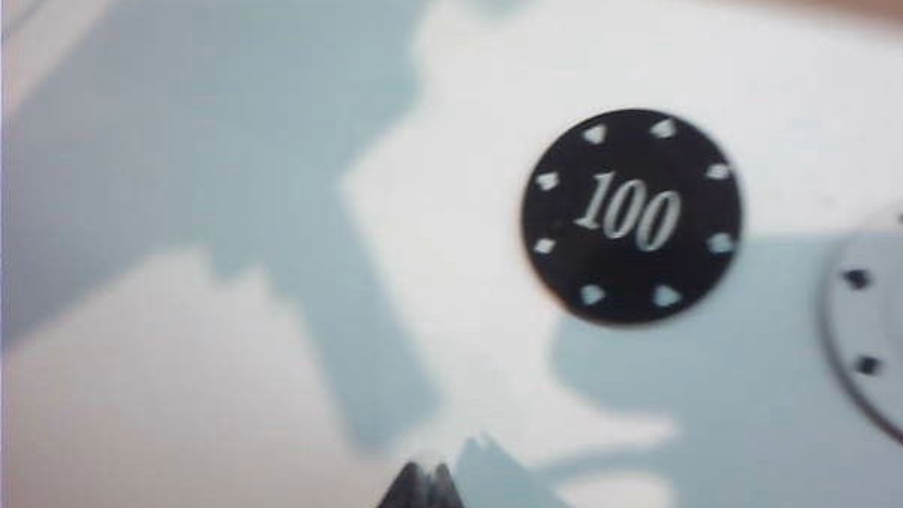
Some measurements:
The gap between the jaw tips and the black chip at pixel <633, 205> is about 5.6 centimeters.
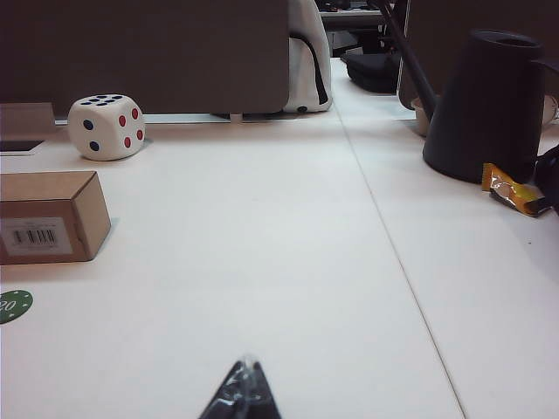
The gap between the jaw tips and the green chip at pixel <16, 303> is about 32.0 centimeters.
